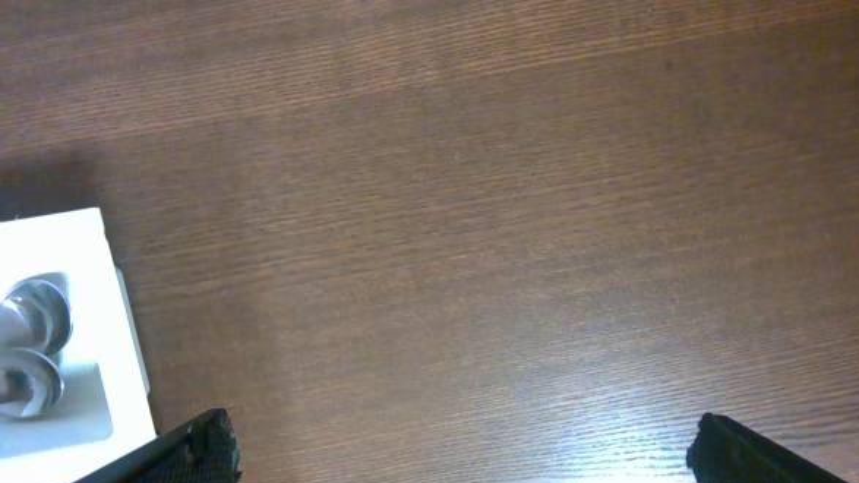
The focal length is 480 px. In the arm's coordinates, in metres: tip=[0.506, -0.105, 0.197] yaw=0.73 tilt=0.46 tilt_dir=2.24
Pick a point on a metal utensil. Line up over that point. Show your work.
Metal utensil: at (31, 378)
Where the gripper would land: (455, 327)
Offset right in the picture ≈ -0.224 m
Offset up in the picture ≈ -0.024 m
Picture right, in the arm's axes = (cos(yaw), sin(yaw)) = (cos(0.73), sin(0.73)) = (0.745, 0.667)
Picture up, in the arm's axes = (-sin(yaw), cos(yaw)) = (-0.667, 0.745)
Move = offset right × picture right + offset up × picture up = -0.224 × (0.745, 0.667) + (-0.024) × (-0.667, 0.745) = (-0.151, -0.167) m
Target = tip + move = (0.506, -0.105) + (-0.151, -0.167) = (0.355, -0.272) m
Distance to move = √((-0.151)² + (-0.167)²) = 0.225 m
Already lined up (within 0.02 m)? 0.225 ≥ 0.02, so no
